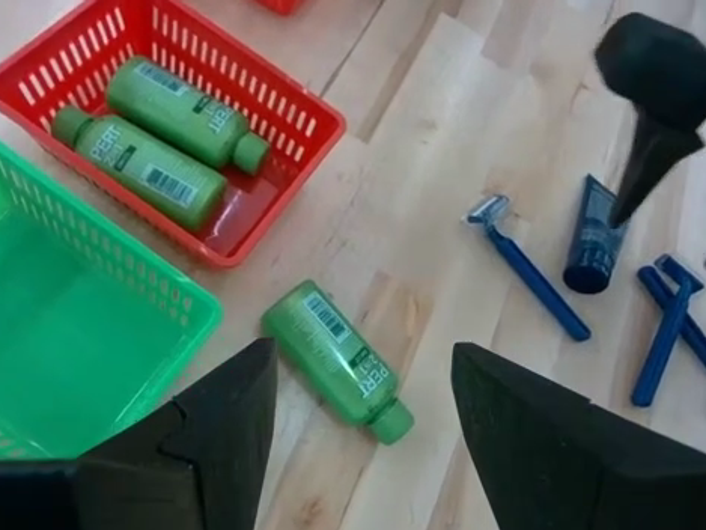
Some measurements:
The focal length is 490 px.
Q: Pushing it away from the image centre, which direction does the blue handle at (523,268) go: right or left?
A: right
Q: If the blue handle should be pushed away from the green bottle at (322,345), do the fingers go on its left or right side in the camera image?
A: left
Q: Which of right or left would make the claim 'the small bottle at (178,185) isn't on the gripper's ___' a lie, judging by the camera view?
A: left
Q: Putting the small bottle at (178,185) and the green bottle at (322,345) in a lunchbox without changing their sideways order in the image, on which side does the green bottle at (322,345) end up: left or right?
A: right
